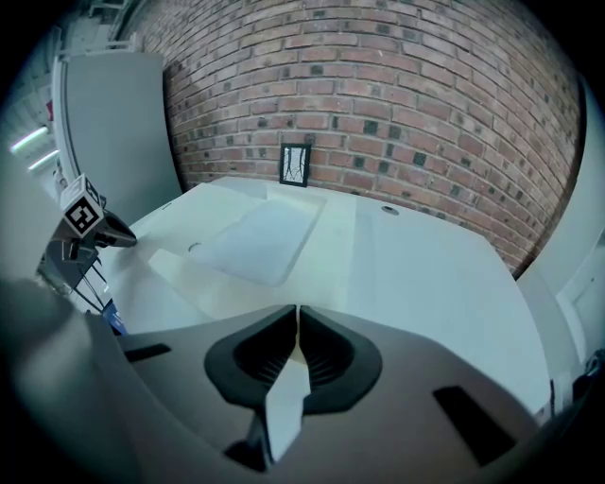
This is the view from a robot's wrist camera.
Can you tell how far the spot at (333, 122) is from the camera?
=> about 382mm
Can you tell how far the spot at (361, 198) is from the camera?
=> about 472mm
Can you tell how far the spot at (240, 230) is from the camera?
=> about 284mm
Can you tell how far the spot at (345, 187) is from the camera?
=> about 501mm
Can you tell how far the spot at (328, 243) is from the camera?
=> about 179mm
